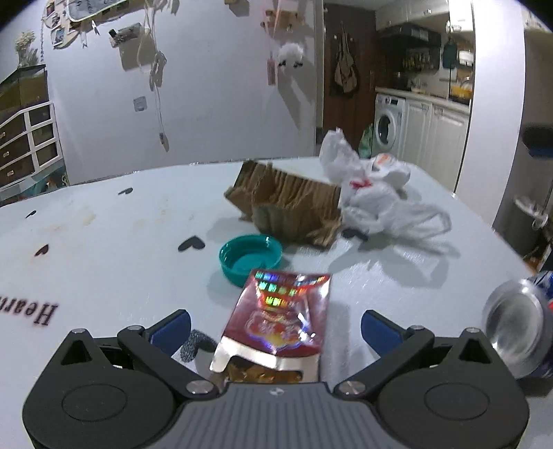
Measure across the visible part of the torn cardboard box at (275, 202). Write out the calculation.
Real size ≈ 12.1 cm
Endpoints: (229, 187), (339, 225)
Size in the image = √((339 − 229)² + (225 − 187)²) = 116 px
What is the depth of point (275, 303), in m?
0.149
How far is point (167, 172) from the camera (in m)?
0.420
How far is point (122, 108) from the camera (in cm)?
77.0
